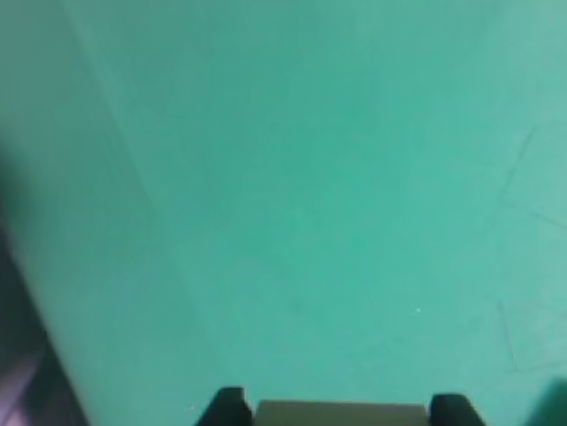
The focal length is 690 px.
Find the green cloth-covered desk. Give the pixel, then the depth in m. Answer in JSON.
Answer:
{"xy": [314, 164], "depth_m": 0.259}

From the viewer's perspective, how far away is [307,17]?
0.26 m

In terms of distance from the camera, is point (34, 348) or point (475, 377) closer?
point (475, 377)

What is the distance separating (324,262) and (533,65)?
103 millimetres

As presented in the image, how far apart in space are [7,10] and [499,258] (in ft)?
0.69

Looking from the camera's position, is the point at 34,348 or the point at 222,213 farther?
the point at 34,348

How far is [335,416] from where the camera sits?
10.9 centimetres

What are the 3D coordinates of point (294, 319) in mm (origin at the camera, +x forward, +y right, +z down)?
(264, 4, 41)

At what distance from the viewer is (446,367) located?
10.01 inches

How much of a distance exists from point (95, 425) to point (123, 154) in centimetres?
10.9

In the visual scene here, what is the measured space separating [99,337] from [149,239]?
4.5 centimetres

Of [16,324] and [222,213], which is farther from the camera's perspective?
[16,324]

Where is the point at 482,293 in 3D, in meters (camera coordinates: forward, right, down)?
(0.249, 0.073, 0.030)

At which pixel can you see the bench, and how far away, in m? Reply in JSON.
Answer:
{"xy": [355, 164], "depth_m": 0.255}

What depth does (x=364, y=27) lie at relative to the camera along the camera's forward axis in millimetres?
253

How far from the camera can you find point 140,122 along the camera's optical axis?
0.27 m

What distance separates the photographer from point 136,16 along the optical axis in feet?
0.89

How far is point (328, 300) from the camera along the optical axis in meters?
0.26

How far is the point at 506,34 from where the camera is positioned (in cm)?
24.2
